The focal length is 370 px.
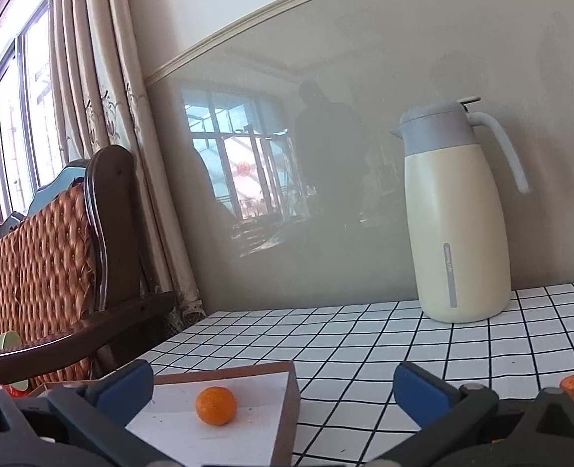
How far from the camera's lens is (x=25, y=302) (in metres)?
0.843

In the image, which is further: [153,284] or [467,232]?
[153,284]

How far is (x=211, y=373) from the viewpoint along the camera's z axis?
1.119 ft

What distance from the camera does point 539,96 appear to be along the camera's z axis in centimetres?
43.3

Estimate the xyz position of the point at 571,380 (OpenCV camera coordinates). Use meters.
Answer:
(0.214, 0.101, 0.200)

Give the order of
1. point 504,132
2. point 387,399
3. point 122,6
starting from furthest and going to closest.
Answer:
1. point 122,6
2. point 504,132
3. point 387,399

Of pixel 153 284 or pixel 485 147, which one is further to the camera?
pixel 153 284

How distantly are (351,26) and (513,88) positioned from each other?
279mm

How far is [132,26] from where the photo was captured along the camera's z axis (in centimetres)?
73.7

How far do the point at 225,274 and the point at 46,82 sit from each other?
4.272 feet

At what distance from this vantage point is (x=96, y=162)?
681 mm

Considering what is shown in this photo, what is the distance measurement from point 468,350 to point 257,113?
1.740 ft

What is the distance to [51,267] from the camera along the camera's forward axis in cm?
74.9

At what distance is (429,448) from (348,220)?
56.8cm

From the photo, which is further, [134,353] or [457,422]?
[134,353]

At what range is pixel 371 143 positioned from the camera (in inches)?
22.72

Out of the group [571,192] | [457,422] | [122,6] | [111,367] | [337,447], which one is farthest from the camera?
[122,6]

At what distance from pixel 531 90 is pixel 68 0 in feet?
3.673

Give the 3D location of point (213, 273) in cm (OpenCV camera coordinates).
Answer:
(-15.7, 8.4, 78.0)

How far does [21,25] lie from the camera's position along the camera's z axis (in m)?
1.268

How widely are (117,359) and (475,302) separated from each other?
606 millimetres

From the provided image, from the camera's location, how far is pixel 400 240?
0.578 meters

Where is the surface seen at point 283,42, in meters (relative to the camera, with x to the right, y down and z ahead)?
(-0.003, -0.350, 0.616)
